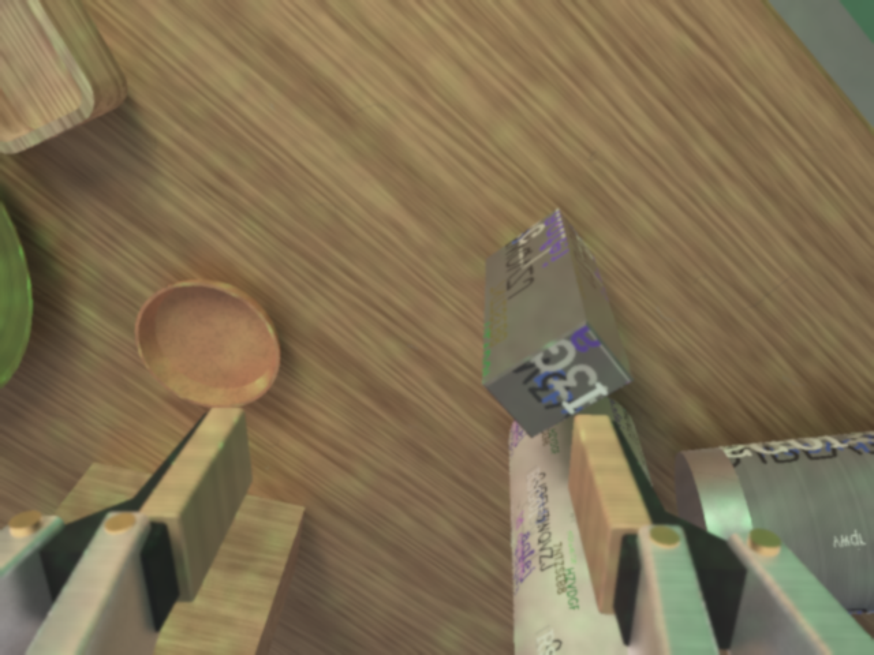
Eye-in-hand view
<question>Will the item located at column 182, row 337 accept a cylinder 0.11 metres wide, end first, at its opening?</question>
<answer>No</answer>
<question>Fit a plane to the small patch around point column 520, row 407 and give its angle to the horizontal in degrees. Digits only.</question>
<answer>0</answer>
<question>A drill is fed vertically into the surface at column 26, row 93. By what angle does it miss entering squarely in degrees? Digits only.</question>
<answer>0</answer>
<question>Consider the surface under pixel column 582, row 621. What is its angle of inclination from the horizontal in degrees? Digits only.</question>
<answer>90</answer>
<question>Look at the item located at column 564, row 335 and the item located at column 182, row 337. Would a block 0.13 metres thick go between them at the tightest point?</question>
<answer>No</answer>
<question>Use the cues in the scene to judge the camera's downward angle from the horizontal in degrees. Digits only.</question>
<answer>61</answer>
